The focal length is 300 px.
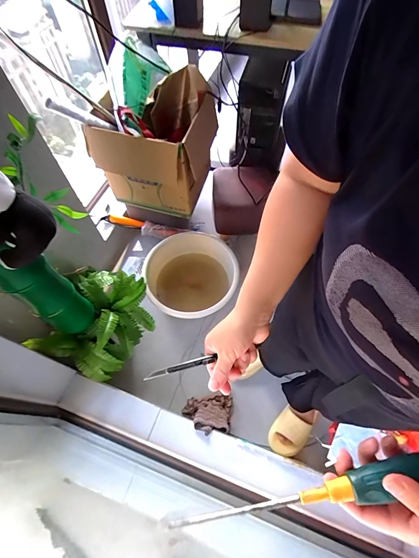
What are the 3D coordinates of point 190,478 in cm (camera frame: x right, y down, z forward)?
(-5.4, 56.2, 83.2)

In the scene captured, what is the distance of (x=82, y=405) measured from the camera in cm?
92.3

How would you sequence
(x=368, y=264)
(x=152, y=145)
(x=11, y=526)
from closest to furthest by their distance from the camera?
1. (x=368, y=264)
2. (x=152, y=145)
3. (x=11, y=526)

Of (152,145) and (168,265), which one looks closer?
(152,145)

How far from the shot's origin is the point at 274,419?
1.036 meters

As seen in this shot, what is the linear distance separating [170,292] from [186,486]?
710 millimetres

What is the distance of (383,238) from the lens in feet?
0.660

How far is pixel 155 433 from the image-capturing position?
895 millimetres

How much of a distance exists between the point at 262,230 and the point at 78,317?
2.224ft

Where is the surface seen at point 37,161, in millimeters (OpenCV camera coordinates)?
(-629, -428, 1081)

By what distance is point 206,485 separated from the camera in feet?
2.692

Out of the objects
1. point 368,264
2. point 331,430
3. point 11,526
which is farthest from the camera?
point 11,526

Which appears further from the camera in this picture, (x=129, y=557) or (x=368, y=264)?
(x=129, y=557)

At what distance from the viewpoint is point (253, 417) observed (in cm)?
103.9

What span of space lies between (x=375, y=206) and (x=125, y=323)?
91.2 cm

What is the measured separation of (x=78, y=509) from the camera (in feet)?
3.102

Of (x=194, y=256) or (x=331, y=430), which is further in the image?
(x=194, y=256)

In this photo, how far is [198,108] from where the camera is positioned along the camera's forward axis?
92.1 cm

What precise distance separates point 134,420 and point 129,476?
14.6 cm

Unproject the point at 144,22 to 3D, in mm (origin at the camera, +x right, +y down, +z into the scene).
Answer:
(-244, -973, 1122)

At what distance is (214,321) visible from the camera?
1.206m

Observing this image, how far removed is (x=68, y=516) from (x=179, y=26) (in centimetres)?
158.1

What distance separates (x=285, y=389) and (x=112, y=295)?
67.6cm
